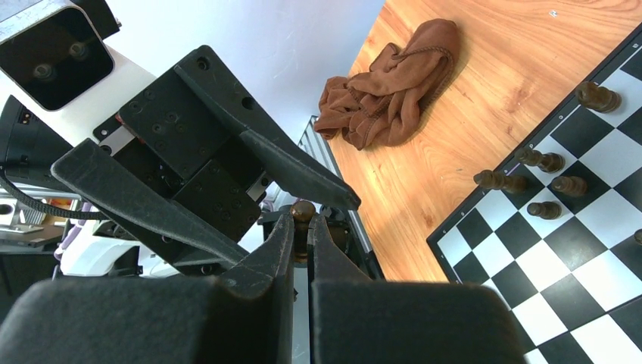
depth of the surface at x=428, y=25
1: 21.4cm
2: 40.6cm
2
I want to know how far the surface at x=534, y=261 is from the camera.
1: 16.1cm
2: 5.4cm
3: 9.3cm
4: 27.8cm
4
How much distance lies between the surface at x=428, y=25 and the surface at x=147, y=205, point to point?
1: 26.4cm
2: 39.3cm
2
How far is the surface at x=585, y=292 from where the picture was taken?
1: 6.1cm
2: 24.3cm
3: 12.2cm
2
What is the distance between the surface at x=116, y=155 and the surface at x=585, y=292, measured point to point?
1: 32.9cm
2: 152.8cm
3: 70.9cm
1
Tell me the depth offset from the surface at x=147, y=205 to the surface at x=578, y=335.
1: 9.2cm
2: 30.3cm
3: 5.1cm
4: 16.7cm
1
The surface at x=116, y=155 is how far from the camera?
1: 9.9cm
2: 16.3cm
2
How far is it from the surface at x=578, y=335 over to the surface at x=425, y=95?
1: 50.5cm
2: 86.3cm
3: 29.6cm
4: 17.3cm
3
